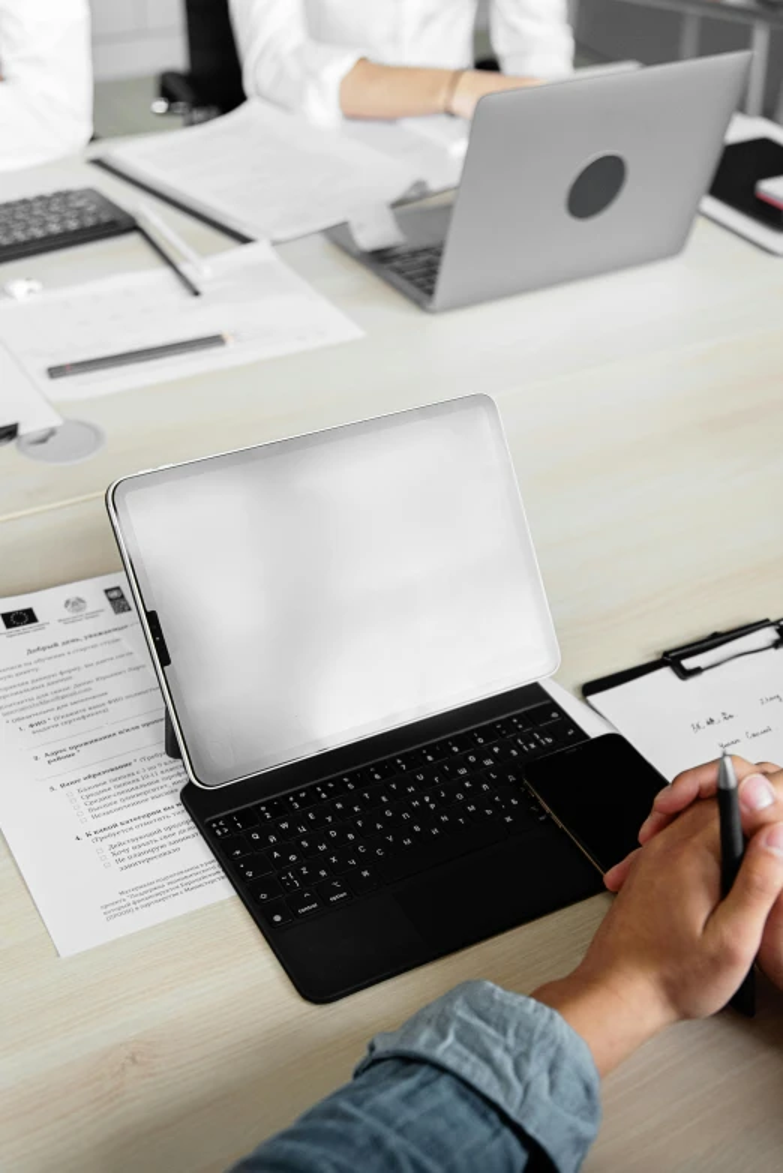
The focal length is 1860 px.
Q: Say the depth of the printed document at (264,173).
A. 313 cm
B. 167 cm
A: B
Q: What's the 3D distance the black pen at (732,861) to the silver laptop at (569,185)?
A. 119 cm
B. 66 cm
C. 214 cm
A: B
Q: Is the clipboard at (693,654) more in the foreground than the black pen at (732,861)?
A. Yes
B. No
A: B
